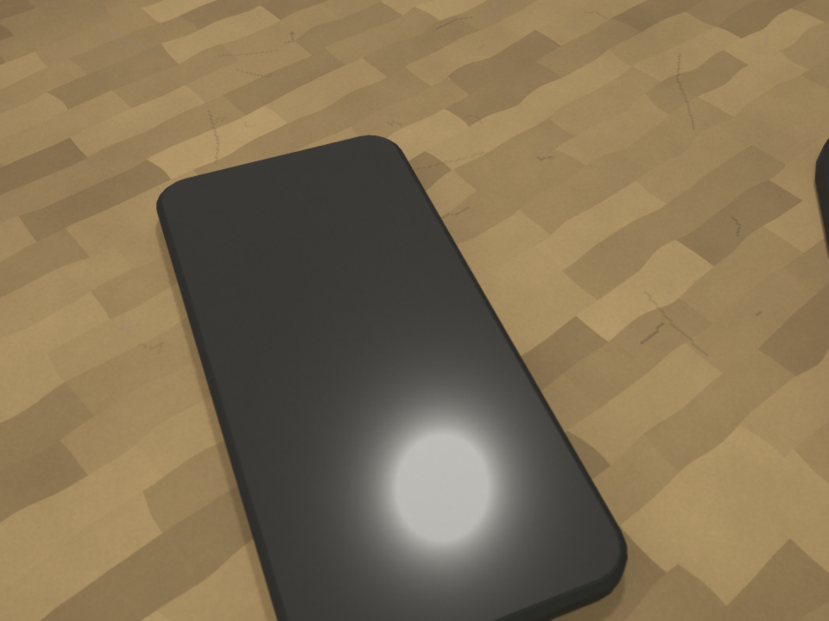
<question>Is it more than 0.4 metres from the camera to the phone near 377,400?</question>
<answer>No.</answer>
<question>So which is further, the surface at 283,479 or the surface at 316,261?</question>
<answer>The surface at 316,261.</answer>
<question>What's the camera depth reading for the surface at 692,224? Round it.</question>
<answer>Roughly 0.25 metres.</answer>
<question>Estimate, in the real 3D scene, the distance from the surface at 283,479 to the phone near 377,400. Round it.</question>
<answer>Roughly 0.03 metres.</answer>
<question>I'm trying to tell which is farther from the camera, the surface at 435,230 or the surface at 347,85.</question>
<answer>The surface at 347,85.</answer>
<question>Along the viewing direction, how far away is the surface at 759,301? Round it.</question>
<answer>Roughly 0.23 metres.</answer>
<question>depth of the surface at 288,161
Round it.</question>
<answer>Roughly 0.25 metres.</answer>
